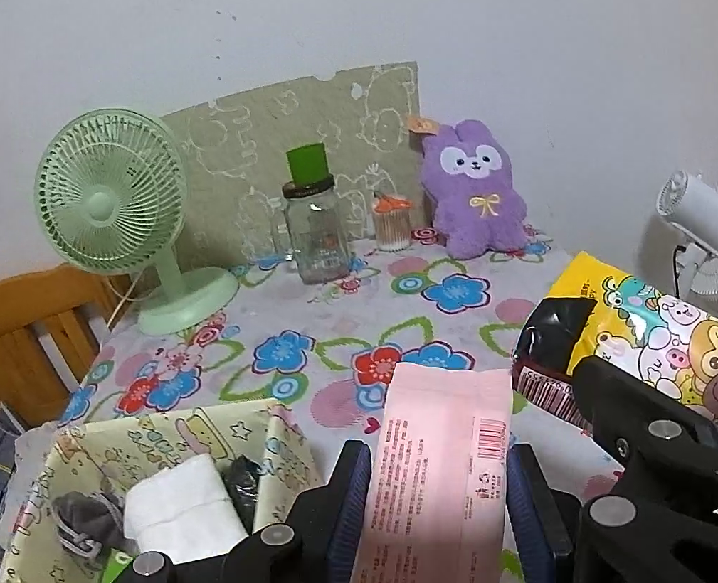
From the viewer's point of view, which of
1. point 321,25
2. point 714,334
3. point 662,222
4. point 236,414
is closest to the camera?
point 714,334

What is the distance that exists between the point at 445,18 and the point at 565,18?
206 mm

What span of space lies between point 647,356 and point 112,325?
33.40 inches

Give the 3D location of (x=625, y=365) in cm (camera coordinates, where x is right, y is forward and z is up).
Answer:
(7.5, 10.7, -2.0)

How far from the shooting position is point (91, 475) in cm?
28.1

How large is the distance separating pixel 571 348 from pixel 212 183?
2.204 feet

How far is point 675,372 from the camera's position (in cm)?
10.0

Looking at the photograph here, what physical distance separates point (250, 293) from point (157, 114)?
340 mm

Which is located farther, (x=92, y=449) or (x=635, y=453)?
(x=92, y=449)

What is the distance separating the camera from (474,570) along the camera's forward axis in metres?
0.09

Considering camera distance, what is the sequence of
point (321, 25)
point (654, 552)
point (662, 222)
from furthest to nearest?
1. point (662, 222)
2. point (321, 25)
3. point (654, 552)

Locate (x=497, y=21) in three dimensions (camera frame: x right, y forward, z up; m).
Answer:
(0.197, 0.578, 0.439)

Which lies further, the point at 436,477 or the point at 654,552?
the point at 436,477

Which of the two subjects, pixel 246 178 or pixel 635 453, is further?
pixel 246 178

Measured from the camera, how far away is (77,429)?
0.27 m

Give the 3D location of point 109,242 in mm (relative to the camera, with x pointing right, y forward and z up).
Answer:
(-309, 475, 67)

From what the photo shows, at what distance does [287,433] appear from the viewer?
0.26m

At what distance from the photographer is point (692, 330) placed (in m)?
0.10

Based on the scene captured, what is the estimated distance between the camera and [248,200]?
70.2cm

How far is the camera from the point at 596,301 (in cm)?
11.9

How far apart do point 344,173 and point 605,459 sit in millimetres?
564

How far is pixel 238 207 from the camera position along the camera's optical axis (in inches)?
27.72

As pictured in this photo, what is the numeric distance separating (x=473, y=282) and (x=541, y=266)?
99 mm
